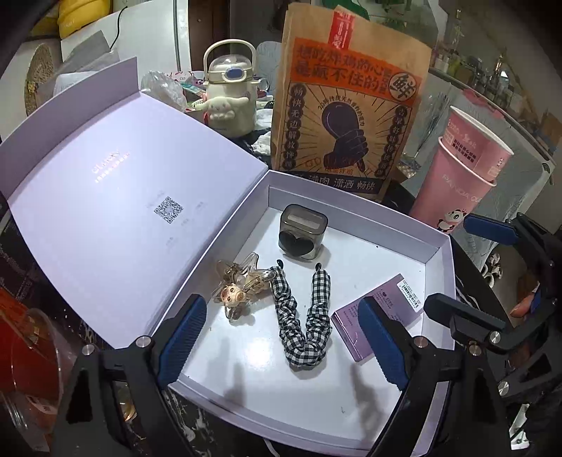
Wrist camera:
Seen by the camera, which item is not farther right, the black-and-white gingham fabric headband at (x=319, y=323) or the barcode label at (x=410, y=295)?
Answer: the black-and-white gingham fabric headband
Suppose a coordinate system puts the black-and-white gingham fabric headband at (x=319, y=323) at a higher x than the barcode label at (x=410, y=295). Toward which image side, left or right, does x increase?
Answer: left
